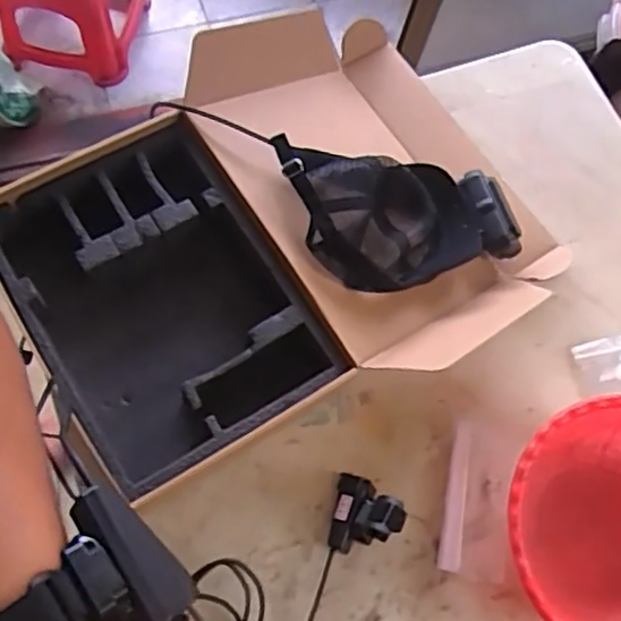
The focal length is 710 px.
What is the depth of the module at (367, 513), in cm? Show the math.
Edges: (344, 472), (344, 554)
Actual span ≈ 8.3 cm
Apparent span = 554 − 472 = 82 px
Depth = focal length × actual span / apparent span = 710 × 8.3 / 82 = 71.9 cm
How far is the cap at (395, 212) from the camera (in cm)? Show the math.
Edges: (292, 185), (520, 229)
Actual span ≈ 26.7 cm
Apparent span = √((520 − 292)² + (229 − 185)²) = 232 px
Depth = focal length × actual span / apparent span = 710 × 26.7 / 232 = 81.7 cm
